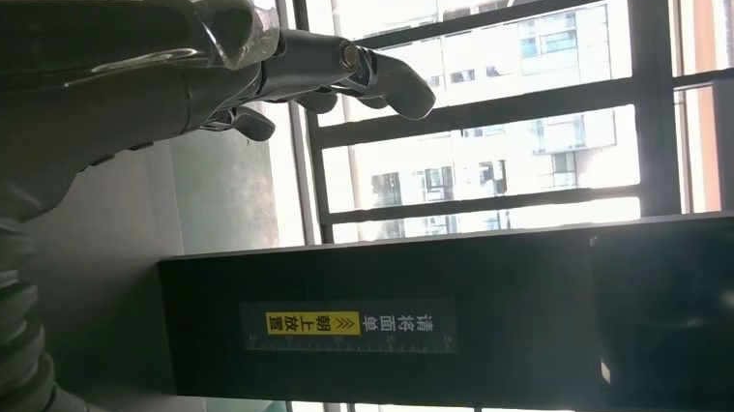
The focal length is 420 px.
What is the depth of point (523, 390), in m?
0.302
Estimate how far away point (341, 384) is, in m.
0.348
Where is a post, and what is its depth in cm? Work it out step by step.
Position in the image: (349, 325)
Edge pixels: (446, 238), (446, 404)
Apparent size = 404 - 238 = 166 px
Actual size: about 13.0 cm
Distance = focal length * actual size / apparent size = 420 * 13.0 / 166 = 32.9 cm
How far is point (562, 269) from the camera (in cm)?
28.8
